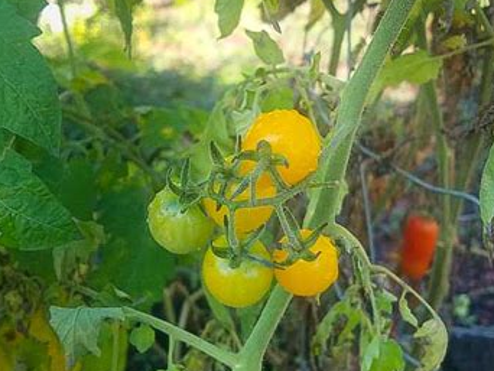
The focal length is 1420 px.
The green unripe tomato at column 178, row 224 is roughly 2.3 centimeters across.
The estimated width of the cluster of tomatoes is 6.6 centimeters.
Comparing the red tomato in background at column 418, row 246 and the green unripe tomato at column 178, row 224, the more distant object is the red tomato in background.
The breadth of the red tomato in background at column 418, row 246 is about 2.1 centimeters.
In the real scene, the tomato on the vine at column 288, row 142 and the green unripe tomato at column 178, row 224 are separated by 5.0 centimeters, point to point.
A grasp on the tomato on the vine at column 288, row 142 requires a jaw opening of about 2.5 centimeters.
